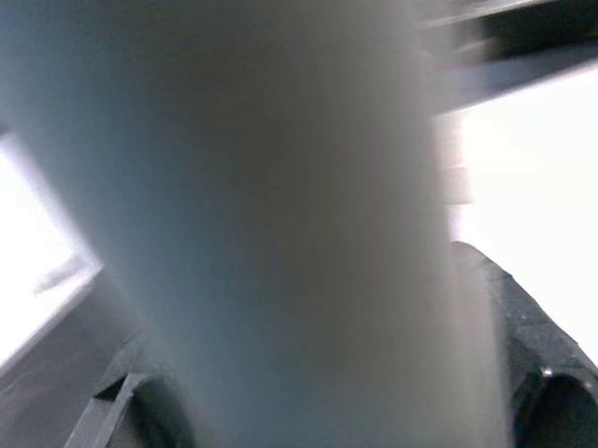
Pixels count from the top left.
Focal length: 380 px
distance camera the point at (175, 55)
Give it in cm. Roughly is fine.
About 4 cm.
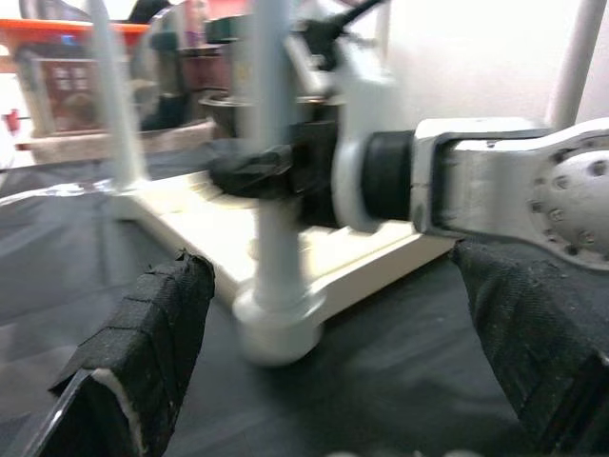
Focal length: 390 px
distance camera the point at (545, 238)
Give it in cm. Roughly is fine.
About 15 cm.
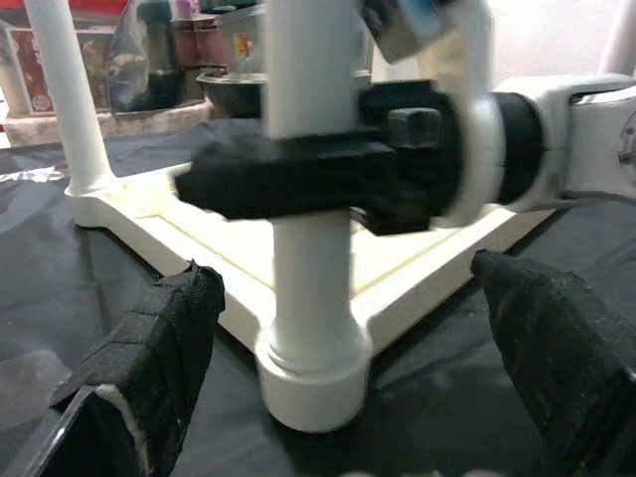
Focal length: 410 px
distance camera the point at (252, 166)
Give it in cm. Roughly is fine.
About 12 cm.
